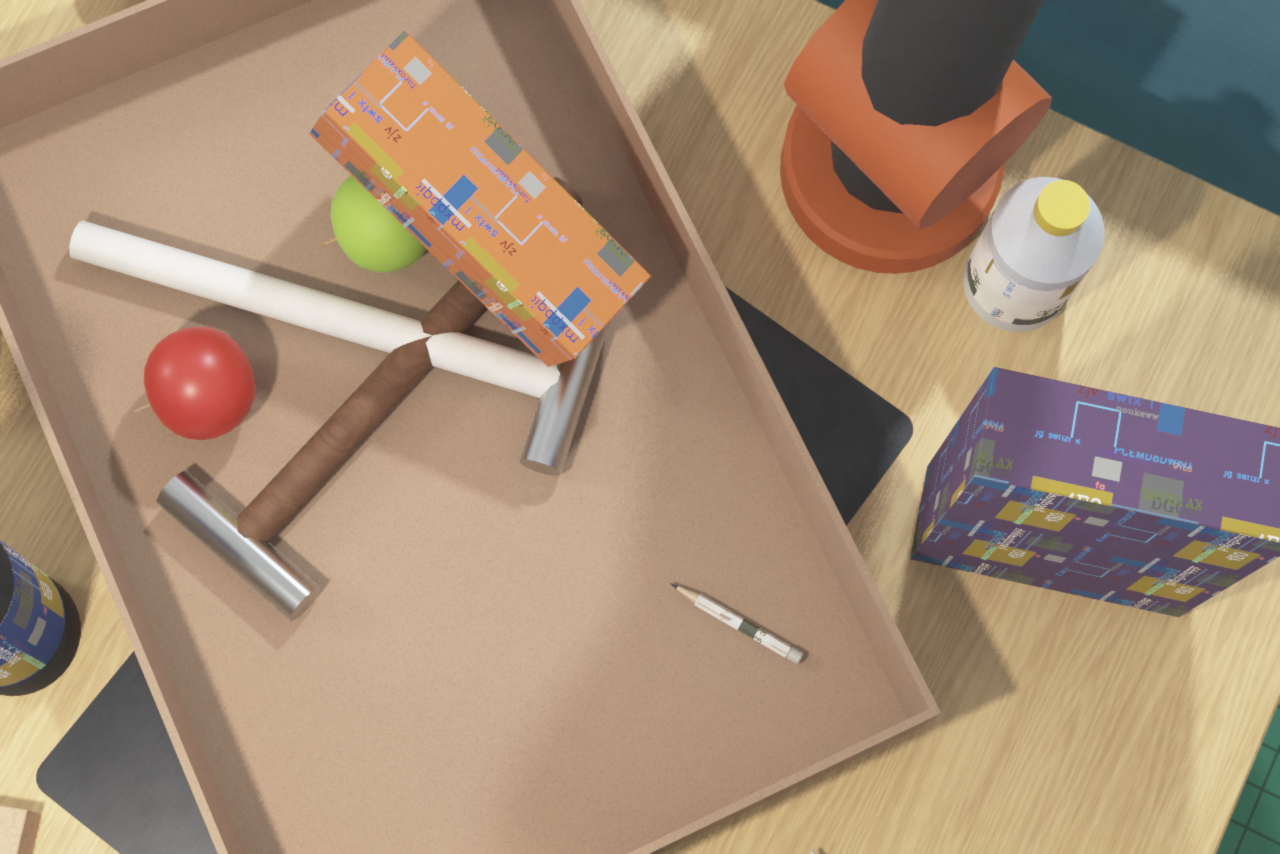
<question>depth from camera for the bottle seen at (1033,254)</question>
<answer>Approximately 120 cm</answer>
<question>Need depth of the pencil seen at (742,625) from the camera.</question>
<answer>Approximately 123 cm</answer>
<question>Depth reading at the hammer seen at (362,329)?</question>
<answer>Approximately 126 cm</answer>
